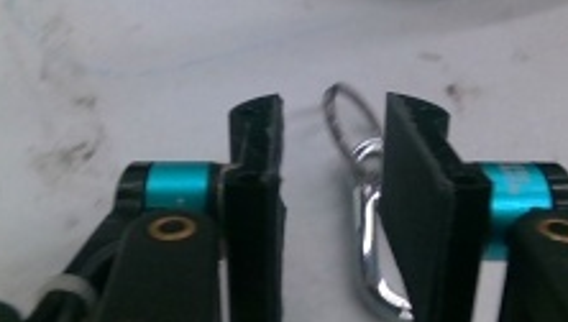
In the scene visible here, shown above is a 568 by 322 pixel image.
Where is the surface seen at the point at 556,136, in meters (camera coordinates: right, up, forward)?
(0.090, 0.008, 0.184)

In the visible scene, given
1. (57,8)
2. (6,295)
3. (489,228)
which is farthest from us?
(57,8)

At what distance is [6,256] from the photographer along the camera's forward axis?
12.2 cm

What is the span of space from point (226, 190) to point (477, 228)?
3.6 centimetres

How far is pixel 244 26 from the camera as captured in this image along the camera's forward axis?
180mm

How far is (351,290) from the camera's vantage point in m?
0.136

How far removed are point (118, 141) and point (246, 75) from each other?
0.044 m

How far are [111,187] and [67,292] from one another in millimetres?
70

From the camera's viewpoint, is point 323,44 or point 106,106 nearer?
point 106,106

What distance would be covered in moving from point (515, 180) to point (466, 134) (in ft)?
0.311

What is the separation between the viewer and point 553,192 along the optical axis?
82 mm

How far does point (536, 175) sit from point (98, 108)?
4.36 inches

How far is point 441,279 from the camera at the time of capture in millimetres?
83

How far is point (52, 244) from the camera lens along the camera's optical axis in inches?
4.97

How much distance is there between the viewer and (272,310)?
0.285 feet

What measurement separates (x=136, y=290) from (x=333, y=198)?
93 millimetres

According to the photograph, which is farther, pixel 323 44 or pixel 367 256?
pixel 323 44

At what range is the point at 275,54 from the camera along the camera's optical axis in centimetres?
17.5

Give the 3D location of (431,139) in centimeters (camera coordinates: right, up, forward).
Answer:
(2.4, 0.4, 9.1)

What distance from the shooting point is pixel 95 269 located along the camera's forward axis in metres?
0.075

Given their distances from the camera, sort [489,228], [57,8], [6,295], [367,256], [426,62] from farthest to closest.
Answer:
1. [426,62]
2. [57,8]
3. [367,256]
4. [6,295]
5. [489,228]

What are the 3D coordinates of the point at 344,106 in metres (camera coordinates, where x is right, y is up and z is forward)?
(0.018, 0.017, 0.170)

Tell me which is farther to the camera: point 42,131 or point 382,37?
point 382,37
